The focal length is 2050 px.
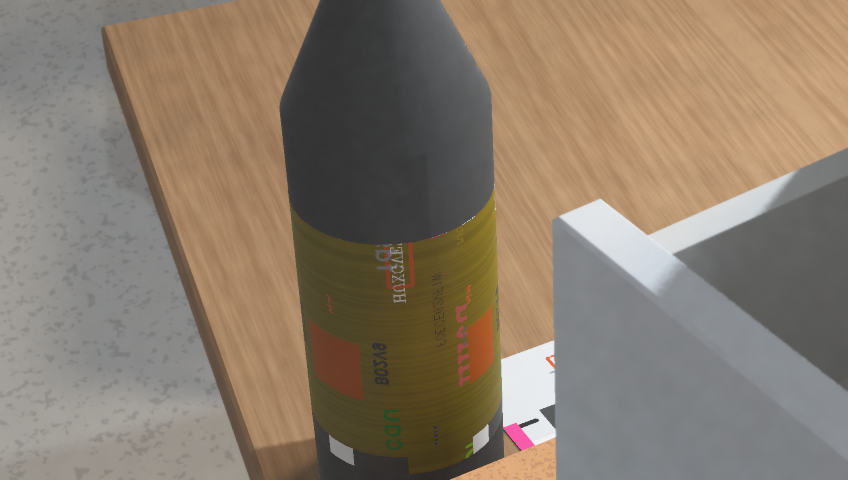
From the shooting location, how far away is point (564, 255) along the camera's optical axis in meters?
0.411

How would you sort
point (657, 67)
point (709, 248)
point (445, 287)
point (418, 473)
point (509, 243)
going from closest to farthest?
point (709, 248), point (445, 287), point (418, 473), point (509, 243), point (657, 67)

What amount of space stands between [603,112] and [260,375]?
26.0 centimetres

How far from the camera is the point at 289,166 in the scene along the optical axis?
2.405 ft

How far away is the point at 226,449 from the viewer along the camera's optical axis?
2.062 metres

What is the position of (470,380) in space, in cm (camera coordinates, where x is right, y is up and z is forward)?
(1.8, -5.3, 77.5)

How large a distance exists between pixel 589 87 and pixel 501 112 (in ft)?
0.168

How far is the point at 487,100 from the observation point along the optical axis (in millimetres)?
727

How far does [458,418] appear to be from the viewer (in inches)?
30.75

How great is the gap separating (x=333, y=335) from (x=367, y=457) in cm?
5.7

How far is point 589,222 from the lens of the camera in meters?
0.407

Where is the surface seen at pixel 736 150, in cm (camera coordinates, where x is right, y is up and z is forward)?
(15.6, 4.5, 102.7)

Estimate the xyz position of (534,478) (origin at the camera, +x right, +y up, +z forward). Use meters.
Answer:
(0.041, -0.088, 0.757)

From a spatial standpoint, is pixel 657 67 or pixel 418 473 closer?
pixel 418 473

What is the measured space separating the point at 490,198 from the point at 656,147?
30.4 centimetres

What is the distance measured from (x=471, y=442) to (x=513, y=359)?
11.5 centimetres

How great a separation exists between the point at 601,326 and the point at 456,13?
2.482ft

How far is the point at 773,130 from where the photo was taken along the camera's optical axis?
1.040 meters

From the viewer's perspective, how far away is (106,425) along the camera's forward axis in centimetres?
210.1

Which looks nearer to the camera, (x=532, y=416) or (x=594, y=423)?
(x=594, y=423)

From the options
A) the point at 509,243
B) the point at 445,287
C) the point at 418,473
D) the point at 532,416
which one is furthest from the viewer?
the point at 509,243

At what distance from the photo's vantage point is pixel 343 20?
0.696 metres

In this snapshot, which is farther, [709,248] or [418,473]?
[418,473]
